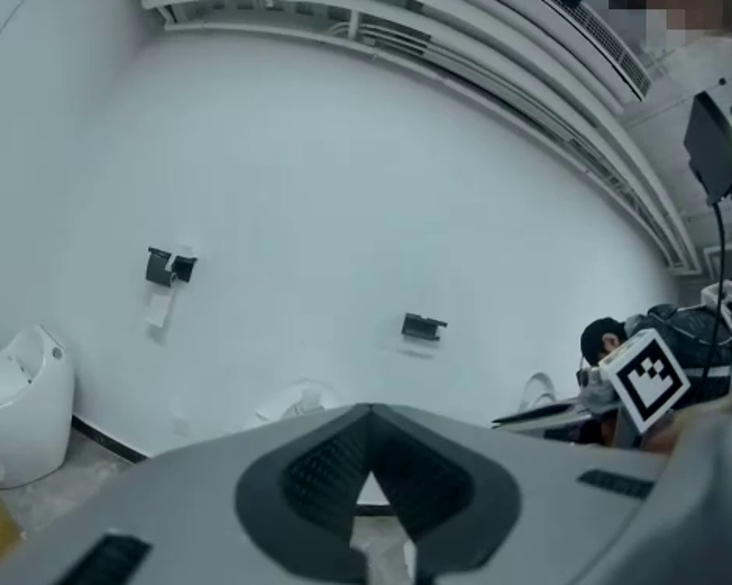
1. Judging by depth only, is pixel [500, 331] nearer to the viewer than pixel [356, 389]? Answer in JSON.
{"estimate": false}
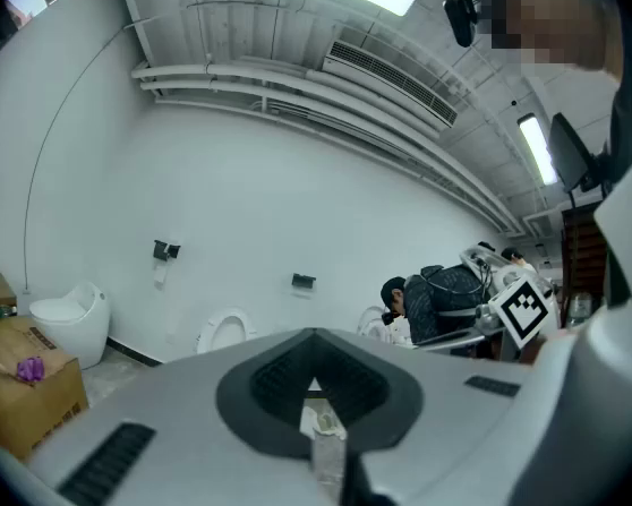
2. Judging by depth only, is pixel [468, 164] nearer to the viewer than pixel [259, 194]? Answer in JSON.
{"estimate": false}
